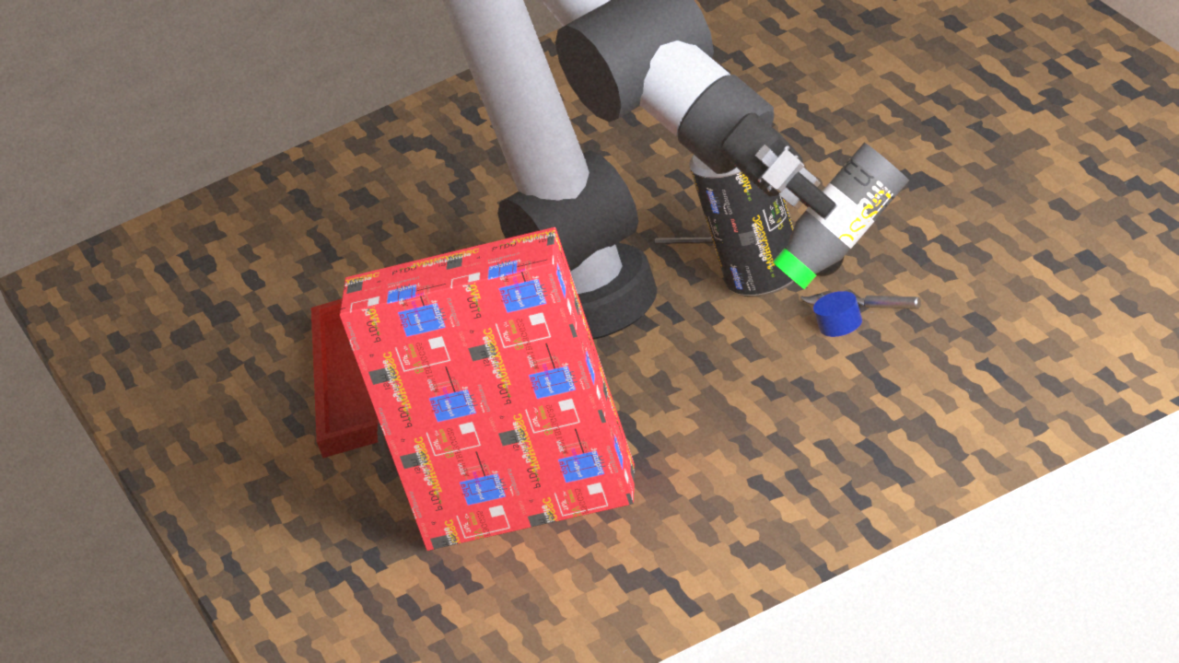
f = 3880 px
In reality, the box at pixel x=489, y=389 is 17 centimetres wide.
